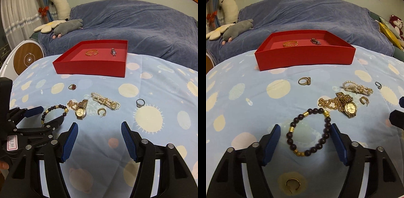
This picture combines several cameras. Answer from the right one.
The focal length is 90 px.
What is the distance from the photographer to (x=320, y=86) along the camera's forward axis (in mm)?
170

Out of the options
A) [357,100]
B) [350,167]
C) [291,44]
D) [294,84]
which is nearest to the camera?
[350,167]

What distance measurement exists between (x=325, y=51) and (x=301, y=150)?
0.20 meters

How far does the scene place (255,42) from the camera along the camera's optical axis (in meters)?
0.64

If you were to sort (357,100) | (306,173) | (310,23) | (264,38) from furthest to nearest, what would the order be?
(310,23) > (264,38) > (357,100) > (306,173)

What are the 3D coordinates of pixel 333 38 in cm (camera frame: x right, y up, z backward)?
(10.5, 22.6, -28.5)

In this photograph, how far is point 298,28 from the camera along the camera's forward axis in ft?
2.08

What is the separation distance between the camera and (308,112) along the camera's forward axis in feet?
0.44

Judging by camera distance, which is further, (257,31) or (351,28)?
(351,28)

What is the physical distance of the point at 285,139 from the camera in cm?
11.2

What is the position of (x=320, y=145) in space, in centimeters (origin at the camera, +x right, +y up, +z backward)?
(1.8, -5.6, -10.5)

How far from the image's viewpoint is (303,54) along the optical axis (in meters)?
0.19

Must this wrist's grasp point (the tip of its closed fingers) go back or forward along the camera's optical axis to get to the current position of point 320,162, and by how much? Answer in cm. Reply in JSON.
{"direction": "back", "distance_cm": 3.7}

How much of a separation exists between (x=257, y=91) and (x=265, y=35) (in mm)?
745

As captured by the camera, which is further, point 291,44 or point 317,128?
point 291,44

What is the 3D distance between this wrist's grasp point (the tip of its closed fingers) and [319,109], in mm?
32

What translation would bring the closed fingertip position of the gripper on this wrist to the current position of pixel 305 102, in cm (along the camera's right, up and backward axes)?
(0.1, 3.4, -1.9)

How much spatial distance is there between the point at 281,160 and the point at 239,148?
0.07 metres

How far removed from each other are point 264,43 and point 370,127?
1.065 feet

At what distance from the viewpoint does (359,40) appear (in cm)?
67.1

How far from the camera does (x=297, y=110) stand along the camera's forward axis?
13.9 centimetres

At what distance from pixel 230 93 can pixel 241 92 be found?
0.03m

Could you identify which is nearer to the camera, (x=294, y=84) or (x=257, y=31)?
(x=294, y=84)

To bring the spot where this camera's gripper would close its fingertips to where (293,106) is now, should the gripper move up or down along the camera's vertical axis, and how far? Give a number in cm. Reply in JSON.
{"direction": "up", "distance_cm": 2.8}

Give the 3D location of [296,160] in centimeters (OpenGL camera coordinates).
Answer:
(-1.0, -7.3, -9.4)

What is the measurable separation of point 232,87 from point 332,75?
23.4 centimetres

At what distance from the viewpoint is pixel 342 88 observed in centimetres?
16.8
